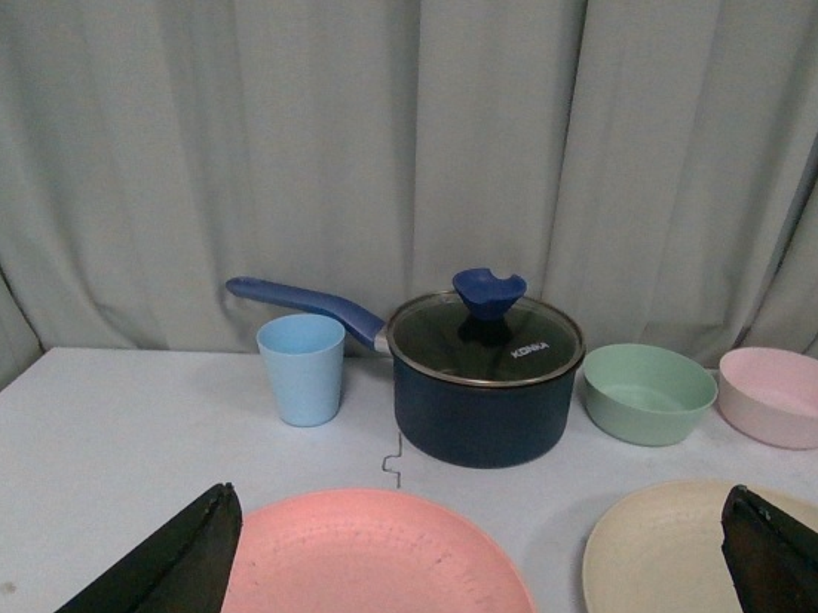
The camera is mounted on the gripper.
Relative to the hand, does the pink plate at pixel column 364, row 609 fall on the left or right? Looks like left.
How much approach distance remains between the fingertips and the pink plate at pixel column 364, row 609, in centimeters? The pink plate at pixel column 364, row 609: 17.1 centimetres.
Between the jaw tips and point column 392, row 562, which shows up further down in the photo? Point column 392, row 562 is further down in the photo.
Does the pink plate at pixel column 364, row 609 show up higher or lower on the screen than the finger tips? In the photo, the pink plate at pixel column 364, row 609 appears lower than the finger tips.
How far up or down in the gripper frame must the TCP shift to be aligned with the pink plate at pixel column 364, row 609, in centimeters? 25.4 centimetres down relative to the gripper axis.
